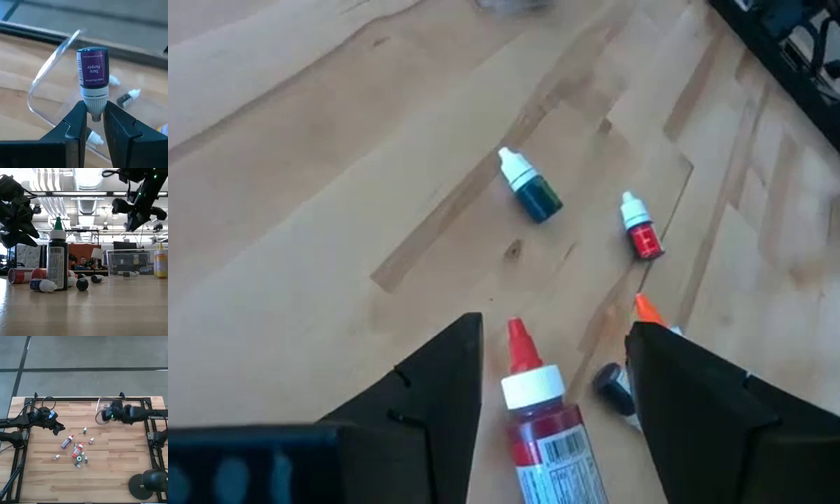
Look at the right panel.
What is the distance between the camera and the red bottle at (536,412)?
~18.8 centimetres
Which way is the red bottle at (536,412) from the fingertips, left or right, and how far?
0.3 centimetres left
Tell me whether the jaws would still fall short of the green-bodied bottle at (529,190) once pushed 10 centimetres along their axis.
Yes
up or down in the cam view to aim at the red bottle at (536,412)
Down
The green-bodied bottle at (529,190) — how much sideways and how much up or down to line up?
0.5 centimetres left; 0.5 centimetres up
